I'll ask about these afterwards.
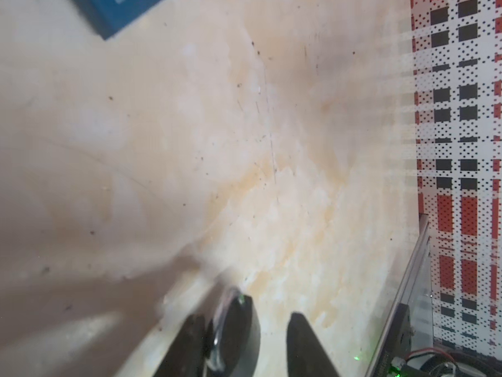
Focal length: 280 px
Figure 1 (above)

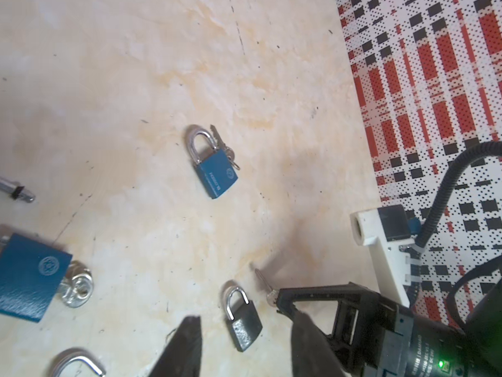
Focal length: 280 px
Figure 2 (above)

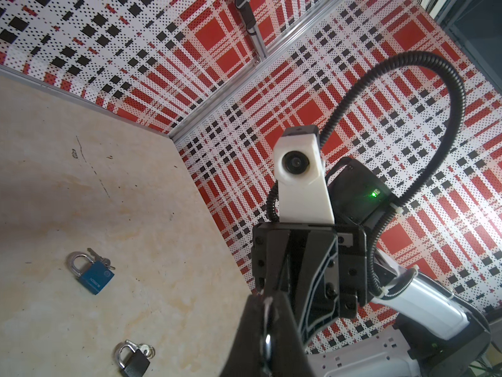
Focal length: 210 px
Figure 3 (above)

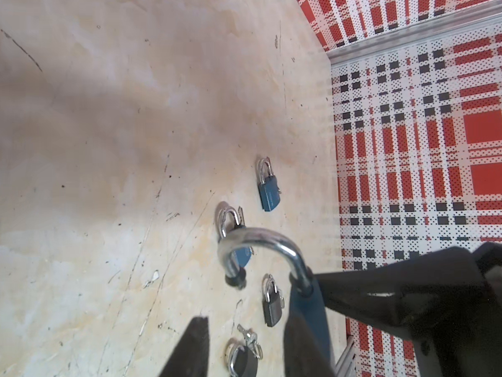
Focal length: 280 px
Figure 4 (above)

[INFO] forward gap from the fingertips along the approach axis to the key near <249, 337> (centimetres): 14.3
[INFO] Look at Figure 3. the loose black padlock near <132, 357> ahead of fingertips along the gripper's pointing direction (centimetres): 11.4
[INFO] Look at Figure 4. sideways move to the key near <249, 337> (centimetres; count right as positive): +0.6
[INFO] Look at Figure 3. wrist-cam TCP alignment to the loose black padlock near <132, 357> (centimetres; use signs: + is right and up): (-19.5, -26.0)
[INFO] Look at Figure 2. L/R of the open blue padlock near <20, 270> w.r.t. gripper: left
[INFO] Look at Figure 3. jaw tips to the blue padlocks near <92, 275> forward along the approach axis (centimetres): 17.0
